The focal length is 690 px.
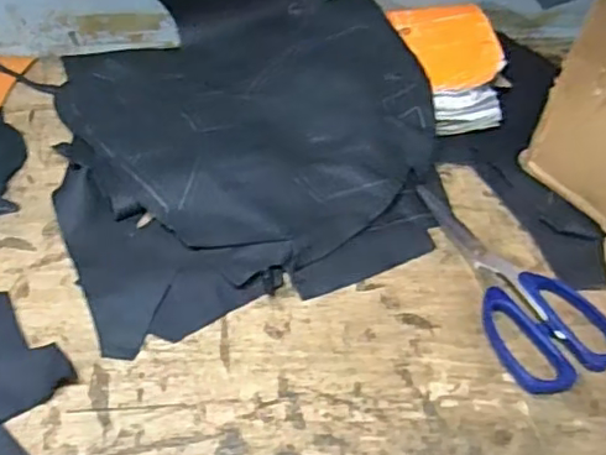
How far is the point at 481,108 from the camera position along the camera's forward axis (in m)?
0.605

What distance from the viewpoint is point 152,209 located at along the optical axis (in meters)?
0.514

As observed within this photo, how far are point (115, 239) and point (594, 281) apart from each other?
0.348 m

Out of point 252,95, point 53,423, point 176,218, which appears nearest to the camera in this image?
point 53,423

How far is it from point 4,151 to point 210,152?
0.573ft

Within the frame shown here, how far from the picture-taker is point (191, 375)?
0.447 metres

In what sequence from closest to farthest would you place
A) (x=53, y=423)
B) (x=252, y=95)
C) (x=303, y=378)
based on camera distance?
(x=53, y=423), (x=303, y=378), (x=252, y=95)

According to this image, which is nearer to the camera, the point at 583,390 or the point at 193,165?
the point at 583,390

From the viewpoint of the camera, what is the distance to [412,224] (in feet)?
1.778

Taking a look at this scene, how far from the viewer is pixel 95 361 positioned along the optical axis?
443mm

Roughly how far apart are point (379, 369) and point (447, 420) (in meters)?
0.051

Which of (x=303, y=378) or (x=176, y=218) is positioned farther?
(x=176, y=218)

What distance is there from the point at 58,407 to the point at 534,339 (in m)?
0.315

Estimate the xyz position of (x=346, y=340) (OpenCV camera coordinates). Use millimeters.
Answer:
(29, 76, 476)

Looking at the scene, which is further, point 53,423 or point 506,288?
point 506,288

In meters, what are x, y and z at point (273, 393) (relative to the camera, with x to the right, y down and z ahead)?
(-0.019, 0.106, 0.446)

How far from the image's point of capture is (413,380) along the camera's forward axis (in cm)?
46.3

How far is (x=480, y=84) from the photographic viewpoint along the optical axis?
1.987 ft

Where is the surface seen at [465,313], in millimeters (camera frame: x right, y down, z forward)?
(111, 60, 501)

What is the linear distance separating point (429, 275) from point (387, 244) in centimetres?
3.8

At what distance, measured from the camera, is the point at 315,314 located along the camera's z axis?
486mm

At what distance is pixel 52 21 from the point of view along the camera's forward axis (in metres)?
0.629

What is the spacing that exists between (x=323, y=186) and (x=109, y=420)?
0.235 meters
